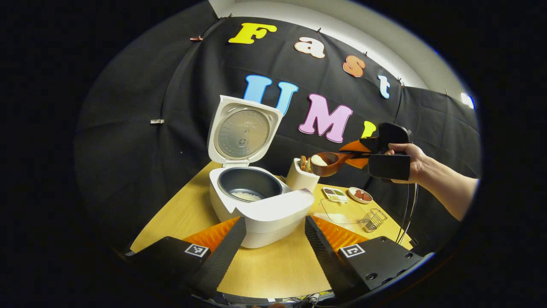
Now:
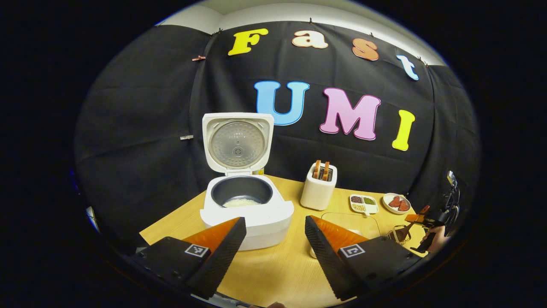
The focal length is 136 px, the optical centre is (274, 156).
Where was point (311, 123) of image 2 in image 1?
[292, 122]
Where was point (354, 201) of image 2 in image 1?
[327, 192]
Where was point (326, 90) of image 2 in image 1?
[311, 96]
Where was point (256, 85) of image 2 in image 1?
[248, 78]
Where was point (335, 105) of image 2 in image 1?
[315, 109]
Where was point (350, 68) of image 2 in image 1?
[335, 80]
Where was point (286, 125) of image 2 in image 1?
hidden
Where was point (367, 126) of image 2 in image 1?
[337, 131]
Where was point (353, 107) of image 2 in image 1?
[329, 113]
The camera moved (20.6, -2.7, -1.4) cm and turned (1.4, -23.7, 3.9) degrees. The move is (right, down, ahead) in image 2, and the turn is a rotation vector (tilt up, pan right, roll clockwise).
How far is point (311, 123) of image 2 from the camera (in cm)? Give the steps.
Match in image 1: (292, 122)
Lens distortion: too large to triangulate
Depth: about 71.6 cm
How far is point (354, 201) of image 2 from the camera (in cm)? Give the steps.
Match in image 1: (327, 192)
Lens distortion: too large to triangulate
Depth: about 55.9 cm
